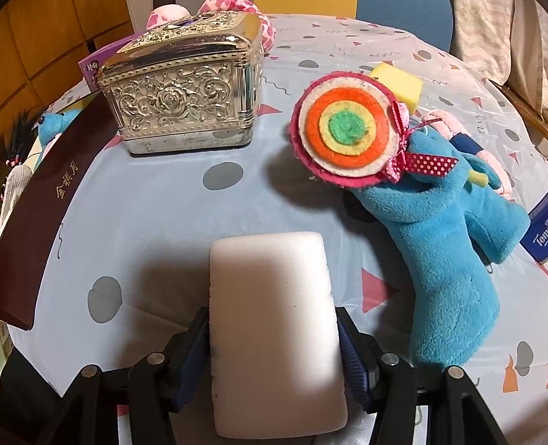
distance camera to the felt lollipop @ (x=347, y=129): 4 inches.
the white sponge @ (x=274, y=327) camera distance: 4 inches.
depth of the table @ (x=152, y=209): 6 inches.
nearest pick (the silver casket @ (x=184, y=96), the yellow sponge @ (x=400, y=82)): The silver casket.
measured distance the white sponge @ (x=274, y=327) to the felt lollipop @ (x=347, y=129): 4 inches.
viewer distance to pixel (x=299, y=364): 3 inches.
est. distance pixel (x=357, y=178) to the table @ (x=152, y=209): 5 inches.
